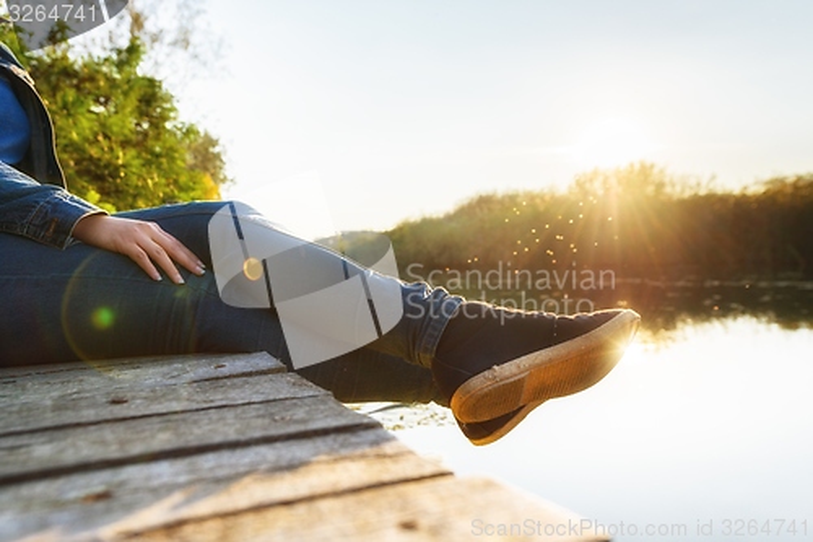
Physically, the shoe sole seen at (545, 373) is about 0.25 m in length.
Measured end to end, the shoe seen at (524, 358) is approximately 0.25 m.
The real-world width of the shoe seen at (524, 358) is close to 0.12 m.
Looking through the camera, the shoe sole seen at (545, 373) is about 1.21 m away.
